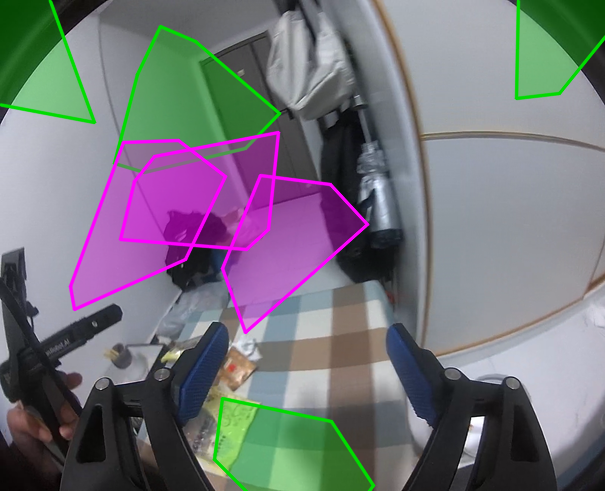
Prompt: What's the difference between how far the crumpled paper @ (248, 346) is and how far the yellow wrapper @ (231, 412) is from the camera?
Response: 8.6 centimeters.

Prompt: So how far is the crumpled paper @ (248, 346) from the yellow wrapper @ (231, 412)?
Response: 11.9 centimeters.

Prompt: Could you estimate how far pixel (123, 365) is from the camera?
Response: 67.4 centimeters.

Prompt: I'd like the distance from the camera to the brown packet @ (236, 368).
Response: 34.3 centimeters.

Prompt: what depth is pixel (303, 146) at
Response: 224.6 centimeters.

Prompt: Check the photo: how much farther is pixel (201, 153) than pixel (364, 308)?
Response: 147.6 centimeters.

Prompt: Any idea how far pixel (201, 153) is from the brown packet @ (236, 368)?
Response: 213.8 centimeters.

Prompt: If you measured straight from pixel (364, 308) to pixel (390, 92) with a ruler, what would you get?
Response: 34.9 centimeters.

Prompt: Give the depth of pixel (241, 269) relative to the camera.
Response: 155.1 centimeters.

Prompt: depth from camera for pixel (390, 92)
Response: 25.0 centimeters.

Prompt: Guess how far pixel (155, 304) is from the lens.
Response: 113.0 centimeters.

